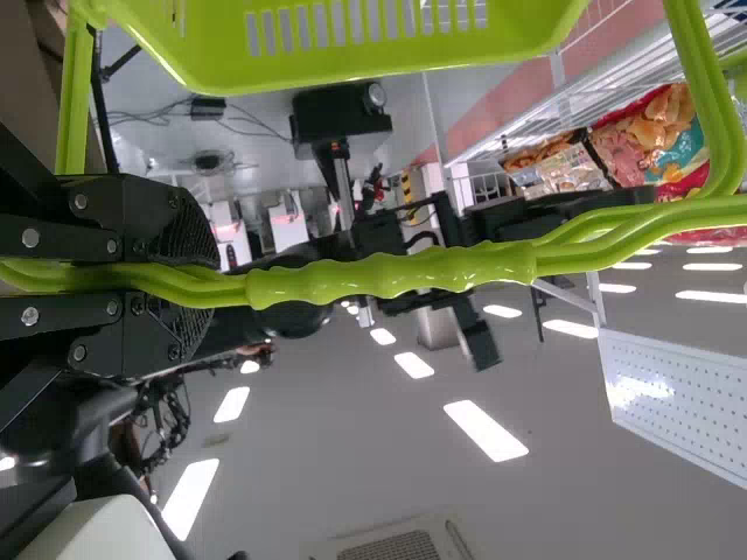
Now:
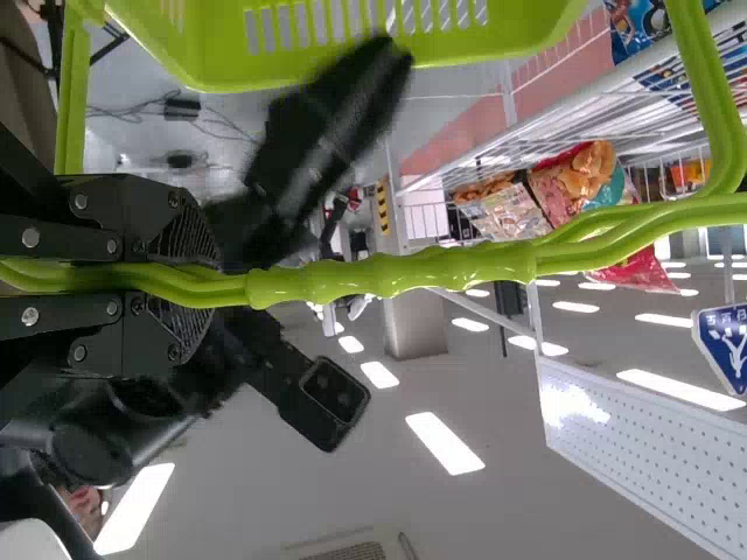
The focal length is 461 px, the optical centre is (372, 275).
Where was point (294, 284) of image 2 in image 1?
moved
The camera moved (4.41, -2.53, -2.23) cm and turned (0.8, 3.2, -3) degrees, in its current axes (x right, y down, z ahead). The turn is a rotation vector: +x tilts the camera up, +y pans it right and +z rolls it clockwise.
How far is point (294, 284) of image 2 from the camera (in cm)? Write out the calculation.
In image 1: it moved, so can't triangulate
Depth ≈ 13.8 cm
